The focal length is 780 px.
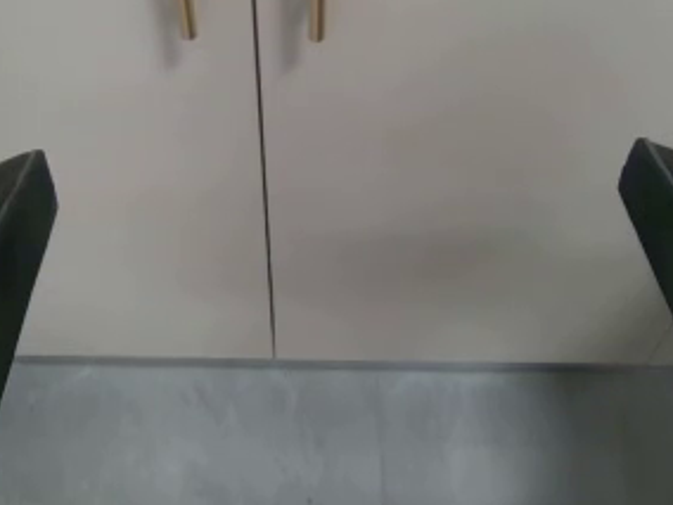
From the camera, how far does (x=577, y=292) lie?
70.7cm

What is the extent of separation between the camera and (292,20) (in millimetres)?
465

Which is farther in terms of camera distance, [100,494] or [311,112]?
[100,494]

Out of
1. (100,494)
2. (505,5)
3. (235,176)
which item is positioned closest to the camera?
(505,5)

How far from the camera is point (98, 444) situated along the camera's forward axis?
834mm

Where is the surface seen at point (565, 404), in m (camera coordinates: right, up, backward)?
(0.257, -0.169, -0.902)

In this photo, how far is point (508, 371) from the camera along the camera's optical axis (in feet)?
3.020

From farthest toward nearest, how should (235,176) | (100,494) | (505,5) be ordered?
(100,494) > (235,176) > (505,5)

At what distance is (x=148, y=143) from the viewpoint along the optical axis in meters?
0.554

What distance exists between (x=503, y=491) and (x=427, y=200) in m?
0.390

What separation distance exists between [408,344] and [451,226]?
19.1cm

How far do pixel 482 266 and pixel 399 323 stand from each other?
109mm

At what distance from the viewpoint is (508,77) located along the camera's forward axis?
504mm

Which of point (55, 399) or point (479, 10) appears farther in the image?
point (55, 399)

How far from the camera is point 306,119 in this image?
52.9cm

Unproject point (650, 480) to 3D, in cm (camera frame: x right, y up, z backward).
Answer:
(33.2, -24.0, -85.7)

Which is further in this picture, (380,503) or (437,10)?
(380,503)

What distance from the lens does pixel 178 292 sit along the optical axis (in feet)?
2.307

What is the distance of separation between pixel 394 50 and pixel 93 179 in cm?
25.7

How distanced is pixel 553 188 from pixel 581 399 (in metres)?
0.395

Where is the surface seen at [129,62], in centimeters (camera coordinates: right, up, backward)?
(-13.7, 12.5, -49.4)

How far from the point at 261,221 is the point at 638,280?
337 millimetres

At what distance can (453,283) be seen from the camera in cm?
69.1
